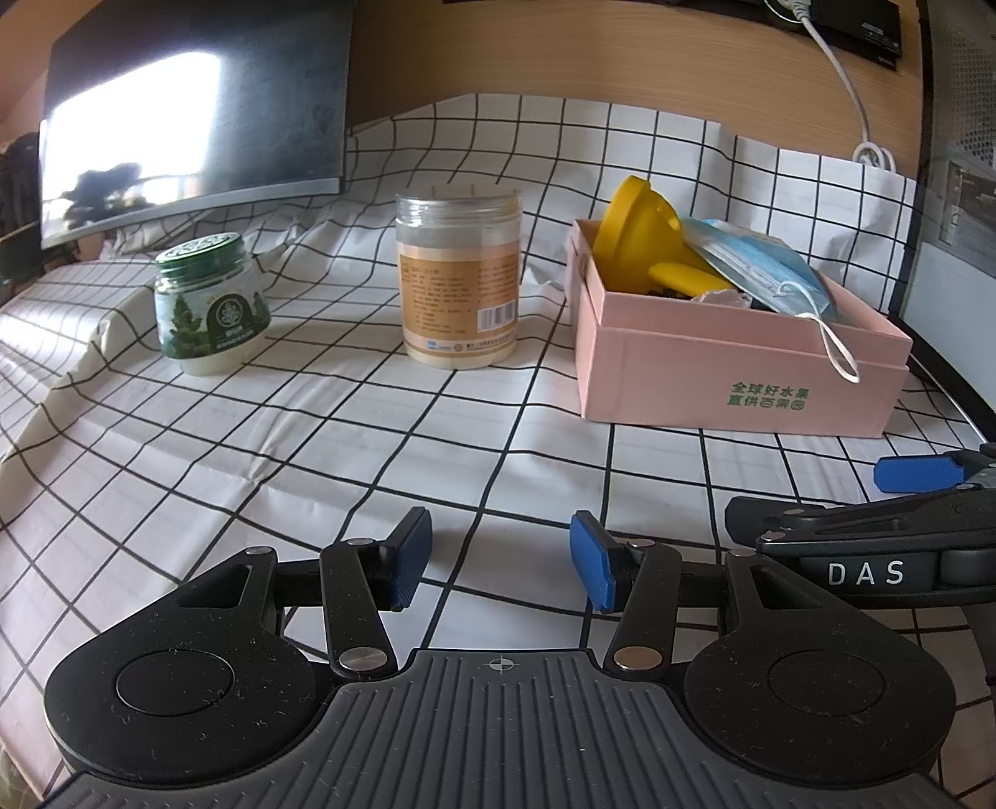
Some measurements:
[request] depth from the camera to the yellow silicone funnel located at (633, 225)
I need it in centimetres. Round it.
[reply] Estimated at 27 centimetres.
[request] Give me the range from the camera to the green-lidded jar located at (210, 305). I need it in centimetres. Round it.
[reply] Its depth is about 26 centimetres.
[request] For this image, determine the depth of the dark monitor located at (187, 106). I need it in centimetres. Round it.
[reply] The dark monitor located at (187, 106) sits about 35 centimetres away.
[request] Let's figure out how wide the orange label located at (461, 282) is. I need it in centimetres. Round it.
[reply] Maybe 7 centimetres.
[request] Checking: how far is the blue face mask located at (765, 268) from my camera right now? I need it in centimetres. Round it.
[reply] The depth is 24 centimetres.
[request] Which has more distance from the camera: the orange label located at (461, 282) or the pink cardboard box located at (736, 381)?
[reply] The orange label sits farther back.
